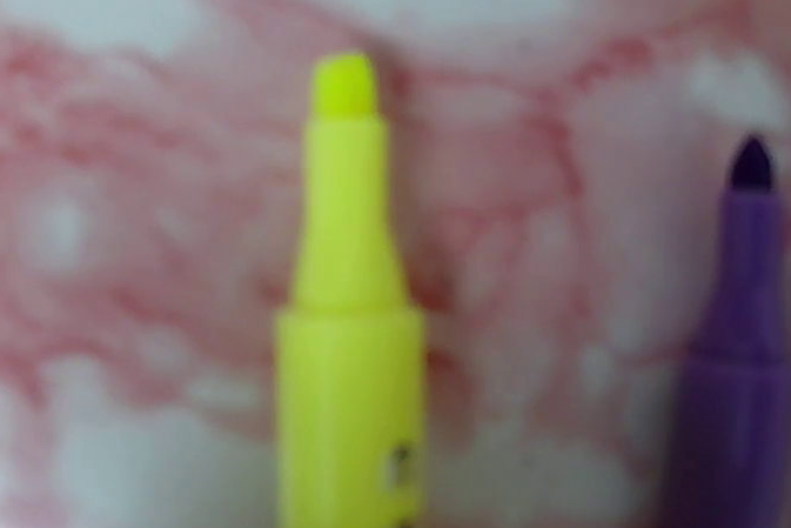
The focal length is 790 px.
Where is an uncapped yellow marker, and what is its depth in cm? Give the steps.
Position in the image: (347, 480)
Edge pixels: (276, 510), (421, 510)
Size in the image = 421 - 276 = 145 px
Real size ≈ 1.5 cm
Distance from the camera = focal length · real size / size in the image = 790 · 1.5 / 145 = 8.2 cm
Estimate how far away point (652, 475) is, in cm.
9.3
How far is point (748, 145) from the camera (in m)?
0.08
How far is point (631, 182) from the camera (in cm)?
8.9
